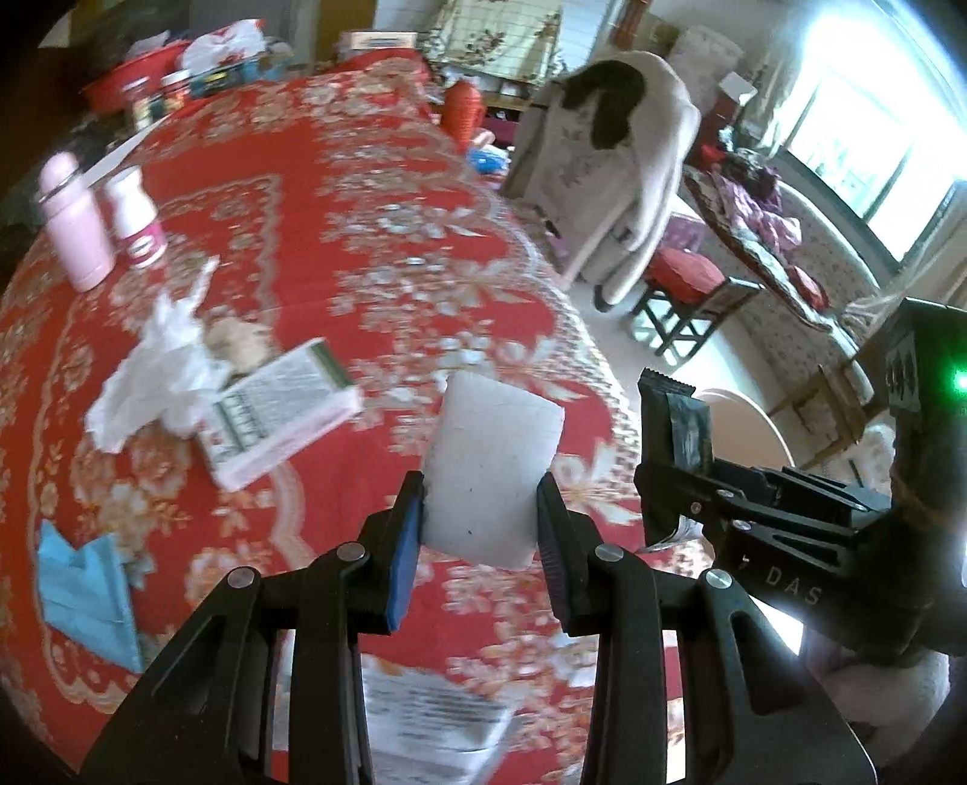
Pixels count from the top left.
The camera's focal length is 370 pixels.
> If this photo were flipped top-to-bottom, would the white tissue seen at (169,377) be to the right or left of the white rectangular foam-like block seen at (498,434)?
left
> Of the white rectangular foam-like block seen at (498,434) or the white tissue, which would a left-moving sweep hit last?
the white tissue
